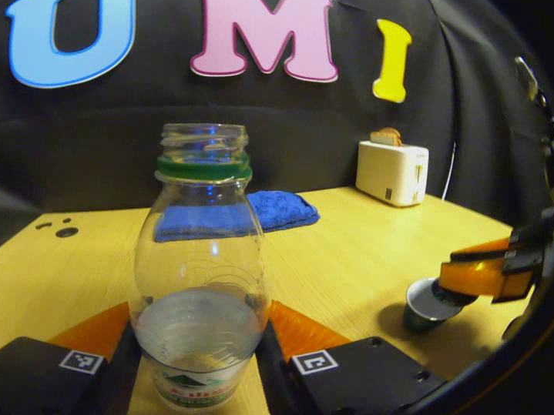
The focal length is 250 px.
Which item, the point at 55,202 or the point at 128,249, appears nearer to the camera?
the point at 128,249

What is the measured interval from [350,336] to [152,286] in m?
0.241

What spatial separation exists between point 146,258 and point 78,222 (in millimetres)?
508

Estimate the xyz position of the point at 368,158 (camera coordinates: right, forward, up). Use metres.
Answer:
(0.276, 0.676, 0.150)

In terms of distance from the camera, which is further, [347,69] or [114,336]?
[347,69]

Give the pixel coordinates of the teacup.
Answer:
(424, 302)

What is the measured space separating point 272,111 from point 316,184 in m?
0.271

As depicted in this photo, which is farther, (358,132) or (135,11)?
(358,132)

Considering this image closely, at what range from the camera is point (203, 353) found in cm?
7.7

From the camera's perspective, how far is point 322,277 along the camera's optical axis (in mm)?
337

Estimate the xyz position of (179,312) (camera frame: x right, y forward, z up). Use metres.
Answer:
(-0.031, 0.076, -0.044)

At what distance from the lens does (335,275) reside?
0.342 metres

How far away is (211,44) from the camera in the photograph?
1.221ft

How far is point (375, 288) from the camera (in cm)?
31.1

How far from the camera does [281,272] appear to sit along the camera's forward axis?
0.344 m

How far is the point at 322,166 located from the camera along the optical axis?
2.187 ft

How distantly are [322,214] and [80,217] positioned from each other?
559 mm

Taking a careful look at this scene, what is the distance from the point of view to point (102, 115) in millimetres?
358

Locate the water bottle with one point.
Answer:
[201,275]
